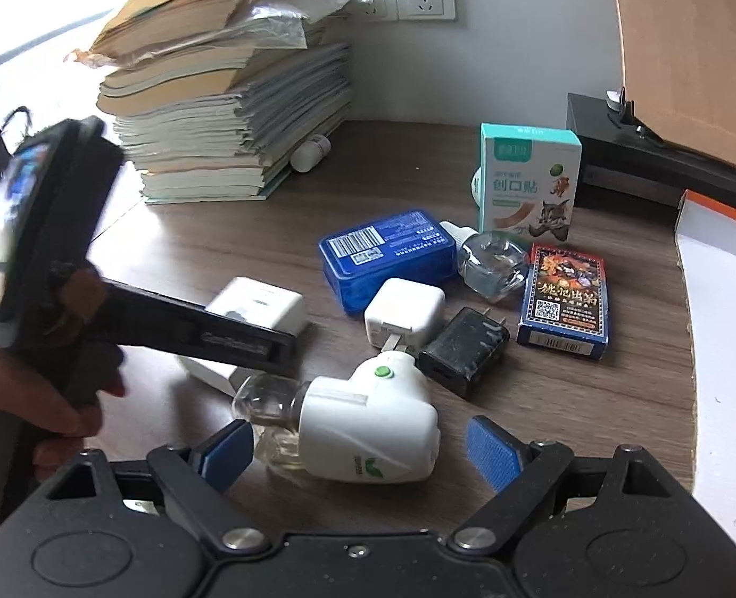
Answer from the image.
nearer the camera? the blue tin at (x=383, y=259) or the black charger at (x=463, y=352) I'd say the black charger.
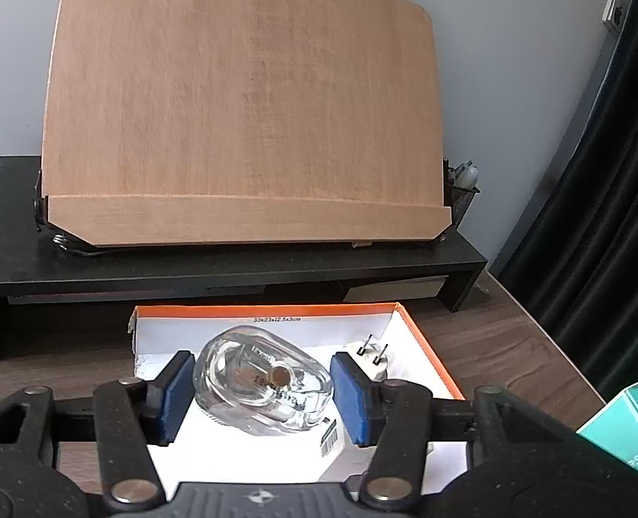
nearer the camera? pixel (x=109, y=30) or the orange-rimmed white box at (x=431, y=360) I'd say pixel (x=109, y=30).
